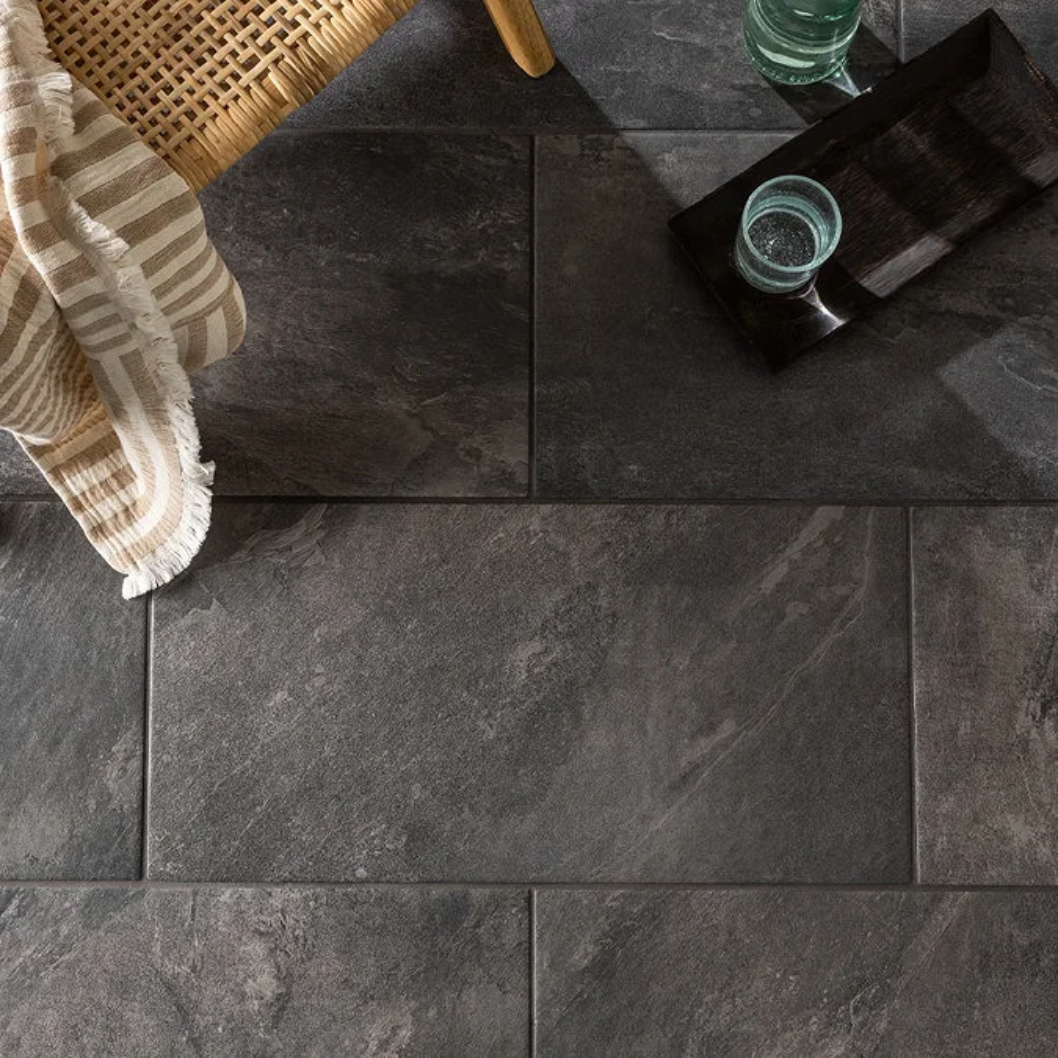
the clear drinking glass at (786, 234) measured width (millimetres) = 73
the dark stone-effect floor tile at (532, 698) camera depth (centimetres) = 136.6
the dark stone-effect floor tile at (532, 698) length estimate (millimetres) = 576
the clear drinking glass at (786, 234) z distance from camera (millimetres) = 1345
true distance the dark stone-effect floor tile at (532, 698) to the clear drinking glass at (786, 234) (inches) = 15.8
